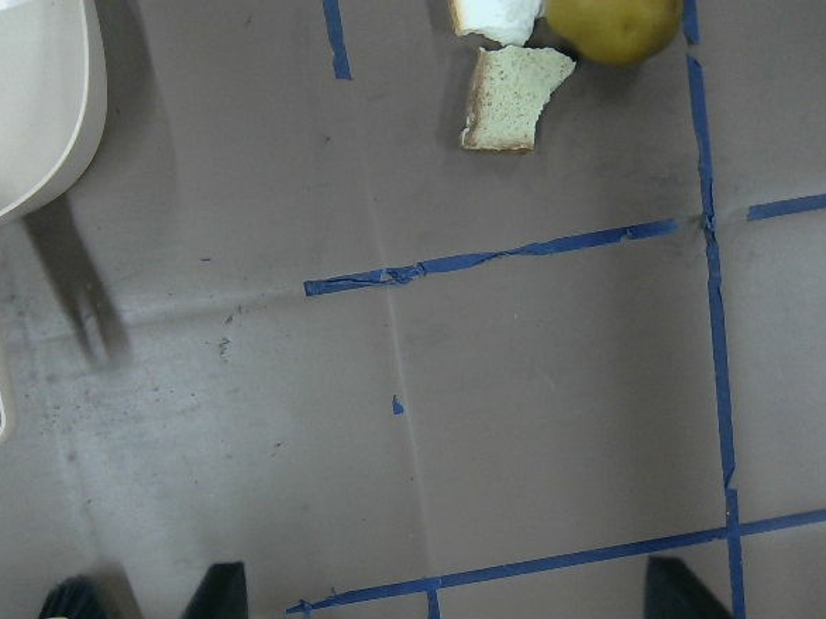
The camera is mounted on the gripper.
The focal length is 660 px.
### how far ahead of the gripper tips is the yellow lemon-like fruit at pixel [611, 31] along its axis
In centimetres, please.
26.3 cm

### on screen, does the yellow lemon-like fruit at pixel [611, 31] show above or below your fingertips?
Above

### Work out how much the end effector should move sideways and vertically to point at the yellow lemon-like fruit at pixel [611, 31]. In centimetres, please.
Right 11.9 cm, up 21.6 cm

